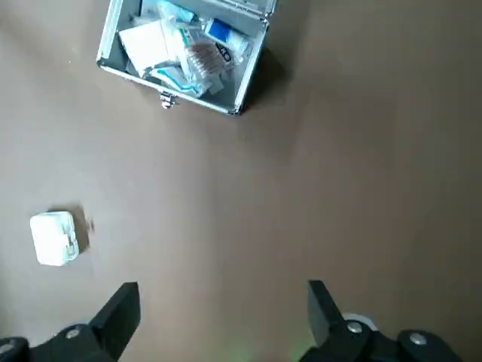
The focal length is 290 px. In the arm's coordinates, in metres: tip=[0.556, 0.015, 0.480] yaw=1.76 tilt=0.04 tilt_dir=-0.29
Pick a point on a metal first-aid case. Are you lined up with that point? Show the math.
Metal first-aid case: pixel (248, 16)
Spot straight below the gripper: (242, 173)
Offset right in the picture ≈ 0.015 m
Offset up in the picture ≈ 0.269 m
Picture right, in the arm's axes = (cos(yaw), sin(yaw)) = (cos(1.76), sin(1.76)) = (-0.188, 0.982)
Picture up, in the arm's axes = (-sin(yaw), cos(yaw)) = (-0.982, -0.188)
Move = offset right × picture right + offset up × picture up = 0.015 × (-0.188, 0.982) + 0.269 × (-0.982, -0.188) = (-0.267, -0.036) m
New position = tip + move = (0.556, 0.015) + (-0.267, -0.036) = (0.289, -0.021) m
Distance to move = √((-0.267)² + (-0.036)²) = 0.269 m
Lined up (within 0.02 m)? 0.269 ≥ 0.02, so no
